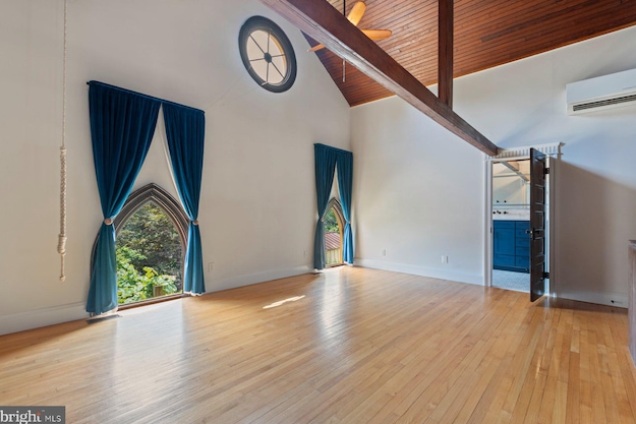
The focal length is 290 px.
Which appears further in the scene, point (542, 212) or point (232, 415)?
point (542, 212)

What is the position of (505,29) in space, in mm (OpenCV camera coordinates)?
(2796, -2716, 4246)

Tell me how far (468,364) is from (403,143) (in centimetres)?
445

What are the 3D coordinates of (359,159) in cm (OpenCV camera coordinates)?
(97, -122, 658)

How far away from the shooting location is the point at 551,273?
4.20 meters

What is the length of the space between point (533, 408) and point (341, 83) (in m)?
6.18

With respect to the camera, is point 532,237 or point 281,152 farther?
point 281,152

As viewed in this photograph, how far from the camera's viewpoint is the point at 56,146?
10.2ft

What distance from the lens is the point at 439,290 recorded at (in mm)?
4528

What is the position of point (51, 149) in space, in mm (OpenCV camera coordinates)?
(-2835, -661, 3079)

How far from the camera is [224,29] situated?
178 inches

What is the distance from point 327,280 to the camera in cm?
517

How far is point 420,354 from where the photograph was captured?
2476mm

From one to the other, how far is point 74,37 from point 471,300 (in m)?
5.86

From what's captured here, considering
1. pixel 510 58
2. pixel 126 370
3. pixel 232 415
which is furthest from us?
pixel 510 58

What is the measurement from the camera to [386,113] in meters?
6.13

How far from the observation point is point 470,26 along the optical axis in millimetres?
4356

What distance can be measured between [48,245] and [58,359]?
1.32 metres

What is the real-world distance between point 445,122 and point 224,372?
3227 millimetres

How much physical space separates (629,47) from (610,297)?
10.9 feet

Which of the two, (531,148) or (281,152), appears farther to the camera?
(281,152)

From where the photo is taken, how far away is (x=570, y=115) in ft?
13.4

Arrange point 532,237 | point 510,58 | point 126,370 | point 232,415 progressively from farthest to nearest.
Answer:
point 510,58
point 532,237
point 126,370
point 232,415
